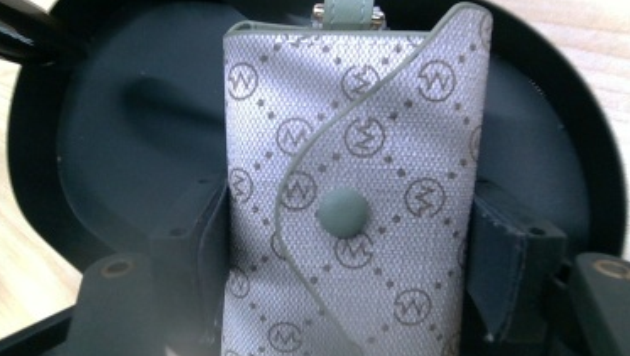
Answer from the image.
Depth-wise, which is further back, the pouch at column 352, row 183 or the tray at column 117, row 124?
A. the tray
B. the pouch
A.

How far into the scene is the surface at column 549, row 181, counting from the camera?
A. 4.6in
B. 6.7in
A.

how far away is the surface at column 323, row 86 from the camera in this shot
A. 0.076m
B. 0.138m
A.

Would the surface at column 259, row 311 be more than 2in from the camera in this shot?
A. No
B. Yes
B.

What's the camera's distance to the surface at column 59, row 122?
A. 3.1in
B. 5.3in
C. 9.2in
C.

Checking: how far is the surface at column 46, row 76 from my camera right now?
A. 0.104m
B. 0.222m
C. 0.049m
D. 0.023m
B.

